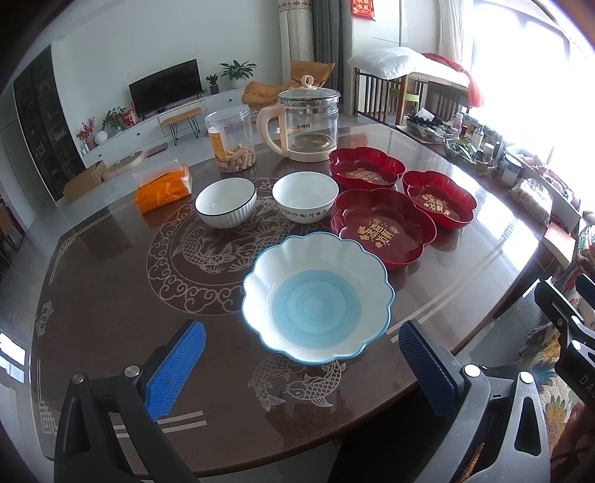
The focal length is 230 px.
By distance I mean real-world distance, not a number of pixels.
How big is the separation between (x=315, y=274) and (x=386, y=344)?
0.444ft

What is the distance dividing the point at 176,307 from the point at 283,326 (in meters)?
0.170

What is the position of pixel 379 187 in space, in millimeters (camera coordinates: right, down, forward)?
(145, -125, 392)

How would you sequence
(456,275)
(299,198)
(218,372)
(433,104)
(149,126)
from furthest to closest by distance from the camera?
(433,104), (149,126), (299,198), (456,275), (218,372)

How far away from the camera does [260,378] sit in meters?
0.241

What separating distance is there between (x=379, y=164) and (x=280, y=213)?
0.283m

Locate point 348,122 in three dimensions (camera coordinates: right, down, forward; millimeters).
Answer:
(501, -1411, 2088)

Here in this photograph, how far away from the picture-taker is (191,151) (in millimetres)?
1877

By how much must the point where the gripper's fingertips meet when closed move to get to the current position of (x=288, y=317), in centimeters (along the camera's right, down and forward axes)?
(-1.5, 4.4, 15.1)

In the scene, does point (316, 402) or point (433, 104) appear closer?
point (316, 402)

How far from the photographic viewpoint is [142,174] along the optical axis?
0.421 m

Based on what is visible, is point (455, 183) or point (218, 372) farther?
point (455, 183)

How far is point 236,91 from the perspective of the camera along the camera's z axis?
2108 millimetres

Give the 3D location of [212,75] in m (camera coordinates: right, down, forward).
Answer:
(-1.033, -2.103, 1.914)

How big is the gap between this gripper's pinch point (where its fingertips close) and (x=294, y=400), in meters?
0.161

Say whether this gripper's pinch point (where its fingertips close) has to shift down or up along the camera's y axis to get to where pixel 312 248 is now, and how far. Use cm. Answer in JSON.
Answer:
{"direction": "up", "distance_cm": 4.4}

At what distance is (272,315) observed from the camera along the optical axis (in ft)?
0.930

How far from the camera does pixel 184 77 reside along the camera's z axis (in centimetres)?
177.6

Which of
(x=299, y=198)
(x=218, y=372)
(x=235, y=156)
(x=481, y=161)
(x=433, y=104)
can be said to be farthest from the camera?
(x=433, y=104)

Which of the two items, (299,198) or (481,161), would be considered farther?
(481,161)

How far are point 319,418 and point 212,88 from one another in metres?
3.024

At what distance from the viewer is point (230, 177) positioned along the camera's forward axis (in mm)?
525

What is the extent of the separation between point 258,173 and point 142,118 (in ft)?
8.712

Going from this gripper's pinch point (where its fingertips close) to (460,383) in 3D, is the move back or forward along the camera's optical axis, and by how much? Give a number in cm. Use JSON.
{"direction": "back", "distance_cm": 7.3}

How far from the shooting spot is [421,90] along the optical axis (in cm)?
207.9

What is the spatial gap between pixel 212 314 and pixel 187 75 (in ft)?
9.422

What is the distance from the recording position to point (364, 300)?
284 mm
